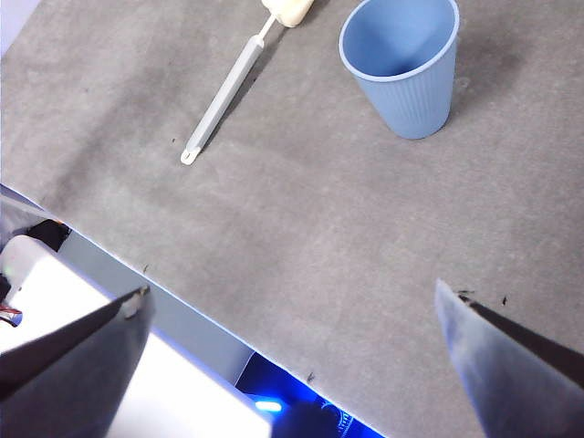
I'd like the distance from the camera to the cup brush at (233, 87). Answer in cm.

Around 47.6 cm

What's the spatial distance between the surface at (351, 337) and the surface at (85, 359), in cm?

Around 27.2 cm

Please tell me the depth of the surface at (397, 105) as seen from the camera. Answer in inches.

Around 12.3 in

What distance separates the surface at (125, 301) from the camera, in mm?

Around 113 mm

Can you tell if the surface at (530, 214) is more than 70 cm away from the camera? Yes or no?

No

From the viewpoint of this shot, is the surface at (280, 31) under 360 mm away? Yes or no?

No

